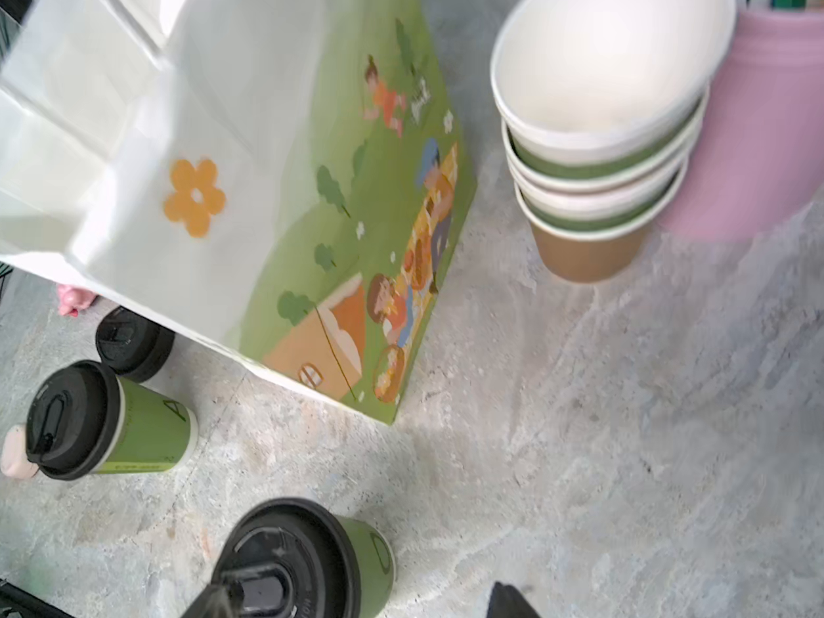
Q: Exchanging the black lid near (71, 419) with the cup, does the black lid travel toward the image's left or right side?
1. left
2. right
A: 2.
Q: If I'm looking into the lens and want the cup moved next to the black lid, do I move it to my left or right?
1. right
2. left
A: 1.
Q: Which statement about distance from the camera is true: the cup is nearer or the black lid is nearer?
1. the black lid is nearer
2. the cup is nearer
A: 2.
